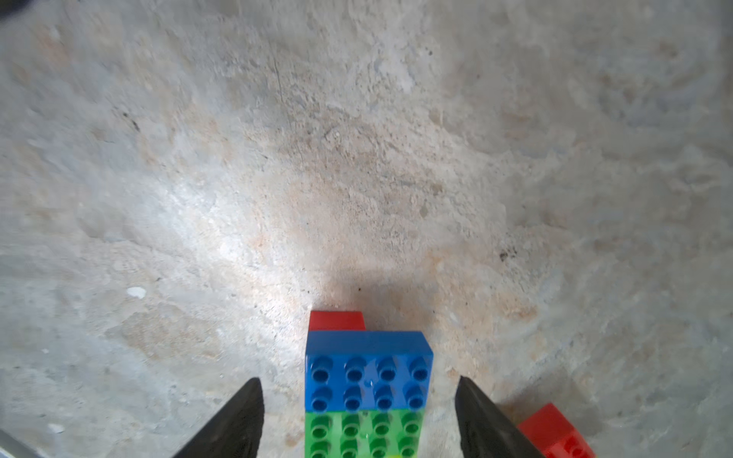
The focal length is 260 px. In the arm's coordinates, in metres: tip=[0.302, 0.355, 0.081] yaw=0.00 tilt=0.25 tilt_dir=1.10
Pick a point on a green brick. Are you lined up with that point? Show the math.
Green brick: pixel (365, 434)
Going straight down, the gripper lands at: (349, 330)
Gap right in the picture ≈ 0.008 m
Gap up in the picture ≈ -0.050 m
Picture right, in the arm's axes = (cos(yaw), sin(yaw)) = (cos(0.00), sin(0.00)) = (1.000, 0.000)
Picture up, in the arm's axes = (-sin(yaw), cos(yaw)) = (0.000, 1.000)
Move = gap right × picture right + gap up × picture up = 0.008 × (1.000, 0.000) + (-0.050) × (0.000, 1.000) = (0.008, -0.050) m
New position = tip + move = (0.302, 0.355) + (0.008, -0.050) = (0.310, 0.305) m
Distance to move = √(0.008² + (-0.050)²) = 0.051 m
Lined up (within 0.02 m)? 0.051 ≥ 0.02, so no
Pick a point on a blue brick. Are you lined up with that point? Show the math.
Blue brick: pixel (367, 372)
Going straight down, the gripper lands at: (349, 330)
Gap right in the picture ≈ 0.008 m
Gap up in the picture ≈ -0.014 m
Picture right, in the arm's axes = (cos(yaw), sin(yaw)) = (cos(0.00), sin(0.00)) = (1.000, 0.000)
Picture up, in the arm's axes = (-sin(yaw), cos(yaw)) = (0.000, 1.000)
Move = gap right × picture right + gap up × picture up = 0.008 × (1.000, 0.000) + (-0.014) × (0.000, 1.000) = (0.008, -0.014) m
New position = tip + move = (0.302, 0.355) + (0.008, -0.014) = (0.310, 0.341) m
Distance to move = √(0.008² + (-0.014)²) = 0.016 m
Lined up (within 0.02 m)? 0.016 < 0.02, so yes
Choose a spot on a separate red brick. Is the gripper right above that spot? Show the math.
Separate red brick: pixel (556, 431)
Going straight down, the gripper lands at: (349, 330)
Gap right in the picture ≈ 0.126 m
Gap up in the picture ≈ -0.068 m
Picture right, in the arm's axes = (cos(yaw), sin(yaw)) = (cos(0.00), sin(0.00)) = (1.000, 0.000)
Picture up, in the arm's axes = (-sin(yaw), cos(yaw)) = (0.000, 1.000)
Move = gap right × picture right + gap up × picture up = 0.126 × (1.000, 0.000) + (-0.068) × (0.000, 1.000) = (0.126, -0.068) m
New position = tip + move = (0.302, 0.355) + (0.126, -0.068) = (0.428, 0.287) m
Distance to move = √(0.126² + (-0.068)²) = 0.143 m
Lined up (within 0.02 m)? 0.143 ≥ 0.02, so no
